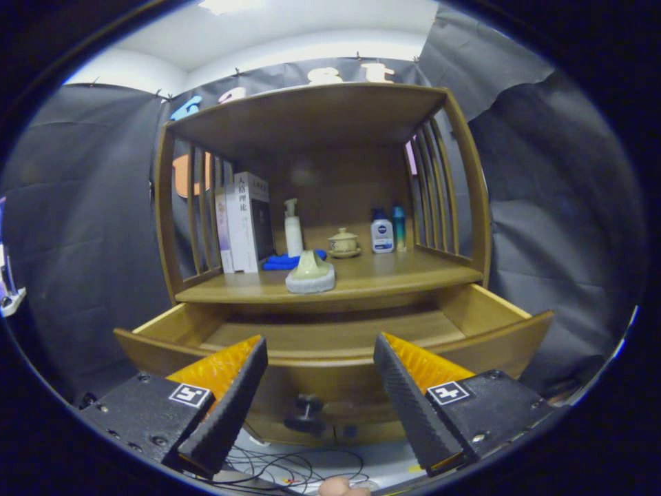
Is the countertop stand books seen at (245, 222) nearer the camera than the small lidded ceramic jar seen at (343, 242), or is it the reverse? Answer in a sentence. The countertop stand books are the nearer one.
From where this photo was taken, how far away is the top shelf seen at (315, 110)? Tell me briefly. Somewhere near 37.2 centimeters.
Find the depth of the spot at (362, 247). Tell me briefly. Maybe 63.9 centimeters.
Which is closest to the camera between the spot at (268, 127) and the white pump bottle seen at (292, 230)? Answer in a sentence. The closer one is the spot at (268, 127).
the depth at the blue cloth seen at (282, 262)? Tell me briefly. Roughly 50.8 centimeters from the viewpoint.
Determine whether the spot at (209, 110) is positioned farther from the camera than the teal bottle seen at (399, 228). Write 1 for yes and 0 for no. 0
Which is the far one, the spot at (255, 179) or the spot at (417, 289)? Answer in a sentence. It would be the spot at (255, 179).
